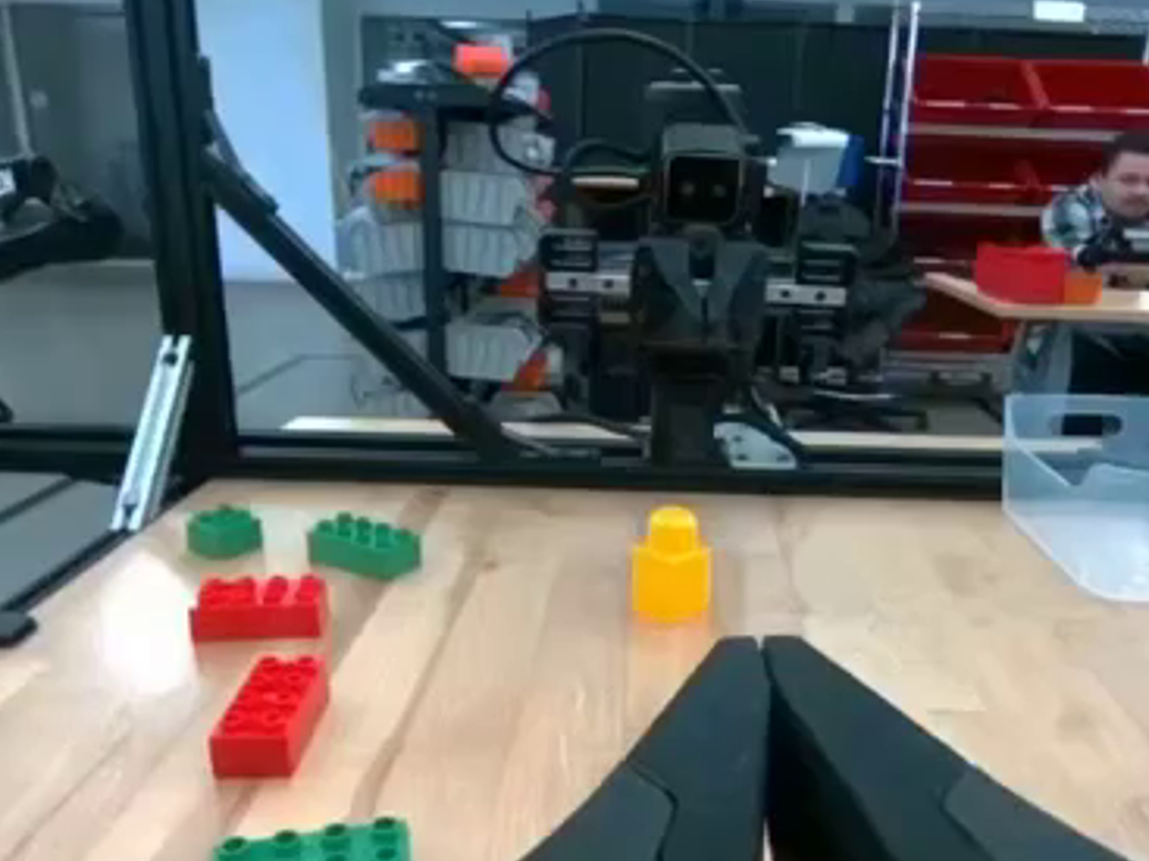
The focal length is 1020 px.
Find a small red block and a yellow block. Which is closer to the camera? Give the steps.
Small red block: at (264, 727), depth ≈ 40.4 cm
Yellow block: at (668, 558), depth ≈ 54.4 cm
Compare the depths: 40.4 < 54.4
Answer: small red block
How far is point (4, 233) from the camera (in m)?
0.810
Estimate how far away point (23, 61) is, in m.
3.871
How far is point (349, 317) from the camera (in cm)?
67.5
